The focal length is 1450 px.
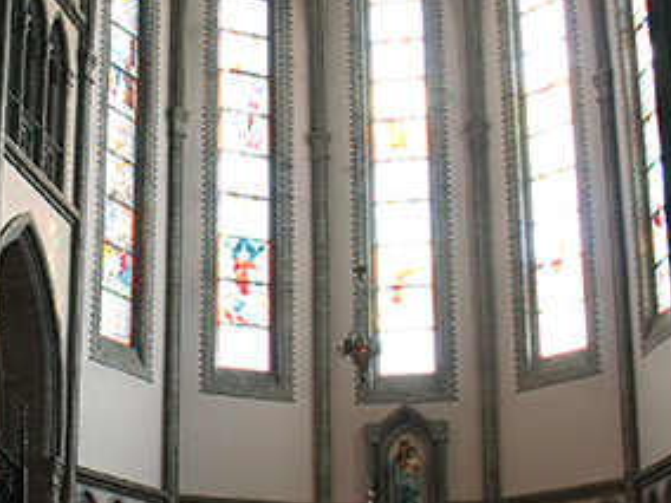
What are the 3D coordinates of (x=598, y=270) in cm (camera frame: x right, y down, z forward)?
(412, 32, 2361)

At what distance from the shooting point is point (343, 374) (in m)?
25.4

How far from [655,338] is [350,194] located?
695cm

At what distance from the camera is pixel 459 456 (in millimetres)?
24528

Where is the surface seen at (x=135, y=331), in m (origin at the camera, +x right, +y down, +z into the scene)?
(-3.30, 1.32, 23.82)

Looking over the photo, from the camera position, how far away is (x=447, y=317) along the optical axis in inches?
1000

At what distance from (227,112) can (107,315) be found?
504 cm

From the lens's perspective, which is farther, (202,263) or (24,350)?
(202,263)

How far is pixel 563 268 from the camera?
80.3 feet

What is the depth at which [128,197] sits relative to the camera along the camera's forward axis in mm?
24514

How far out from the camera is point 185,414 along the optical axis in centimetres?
2430

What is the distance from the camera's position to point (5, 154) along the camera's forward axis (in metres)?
19.4

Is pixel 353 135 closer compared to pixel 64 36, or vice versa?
pixel 64 36

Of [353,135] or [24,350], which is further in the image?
[353,135]

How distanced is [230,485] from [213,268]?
3.88 meters

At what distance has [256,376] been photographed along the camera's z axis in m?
25.1

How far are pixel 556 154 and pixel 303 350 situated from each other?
5388 mm

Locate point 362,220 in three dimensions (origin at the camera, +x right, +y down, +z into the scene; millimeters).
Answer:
(469, -541, 26257)

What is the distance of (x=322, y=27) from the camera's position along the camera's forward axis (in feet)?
90.0

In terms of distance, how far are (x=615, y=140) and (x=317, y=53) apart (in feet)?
20.4

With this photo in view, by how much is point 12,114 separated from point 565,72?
32.5ft
